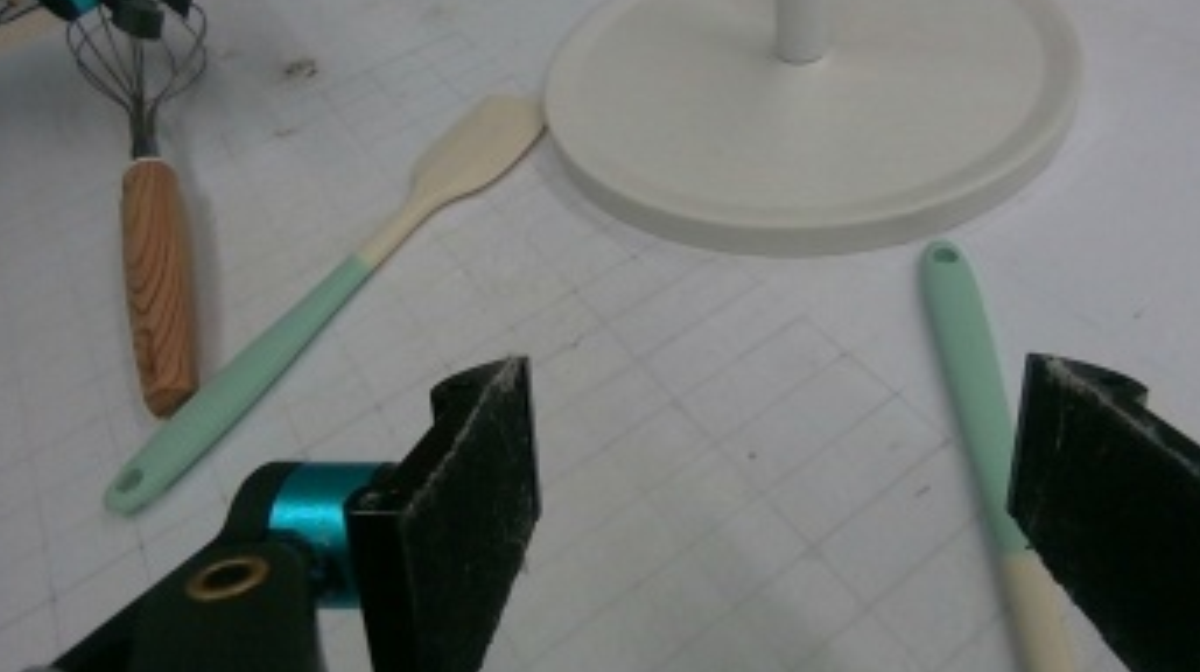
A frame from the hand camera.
the whisk handle est. width (m): 0.020
more remote of the wood-handled whisk and the whisk handle: wood-handled whisk
